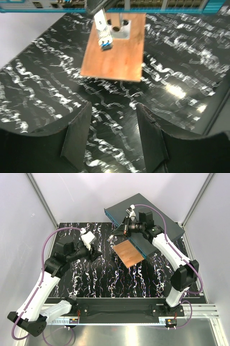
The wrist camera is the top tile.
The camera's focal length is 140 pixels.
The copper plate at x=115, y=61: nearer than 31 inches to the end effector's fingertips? yes
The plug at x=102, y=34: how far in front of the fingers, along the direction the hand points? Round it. Around 3 inches to go.
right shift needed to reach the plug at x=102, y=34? no
